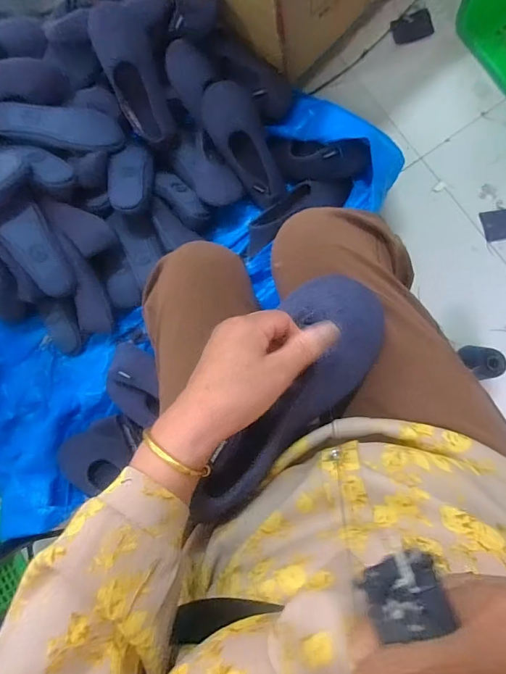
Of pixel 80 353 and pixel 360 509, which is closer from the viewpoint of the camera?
pixel 360 509

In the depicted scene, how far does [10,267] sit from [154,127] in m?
0.412

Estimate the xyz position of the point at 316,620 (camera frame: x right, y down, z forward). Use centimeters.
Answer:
(2.9, 13.1, 18.7)

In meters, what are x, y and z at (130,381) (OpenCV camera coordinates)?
(-0.239, 0.087, 0.784)

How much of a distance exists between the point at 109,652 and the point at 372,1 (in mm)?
1124

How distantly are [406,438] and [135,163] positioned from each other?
76.9cm

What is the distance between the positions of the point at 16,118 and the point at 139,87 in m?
0.254

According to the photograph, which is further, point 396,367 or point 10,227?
point 10,227

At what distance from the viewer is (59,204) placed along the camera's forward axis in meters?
0.796

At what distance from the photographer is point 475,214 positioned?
83.1 cm

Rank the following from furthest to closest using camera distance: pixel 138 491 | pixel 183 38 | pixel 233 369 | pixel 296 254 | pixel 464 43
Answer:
pixel 464 43, pixel 183 38, pixel 296 254, pixel 233 369, pixel 138 491

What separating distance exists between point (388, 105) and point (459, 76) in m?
0.153

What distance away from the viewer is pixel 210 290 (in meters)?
0.411

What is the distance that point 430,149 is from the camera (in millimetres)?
849

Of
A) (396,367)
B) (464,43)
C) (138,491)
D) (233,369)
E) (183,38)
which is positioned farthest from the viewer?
(464,43)

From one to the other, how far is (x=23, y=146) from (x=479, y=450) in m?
0.945

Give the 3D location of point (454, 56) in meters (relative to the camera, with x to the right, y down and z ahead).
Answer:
(0.429, -0.595, 0.857)

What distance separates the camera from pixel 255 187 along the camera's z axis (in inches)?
33.04

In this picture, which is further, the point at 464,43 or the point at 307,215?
the point at 464,43

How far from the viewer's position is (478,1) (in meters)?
0.786

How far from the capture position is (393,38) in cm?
87.5

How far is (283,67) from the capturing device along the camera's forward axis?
80.5 cm

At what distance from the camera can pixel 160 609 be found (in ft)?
0.819
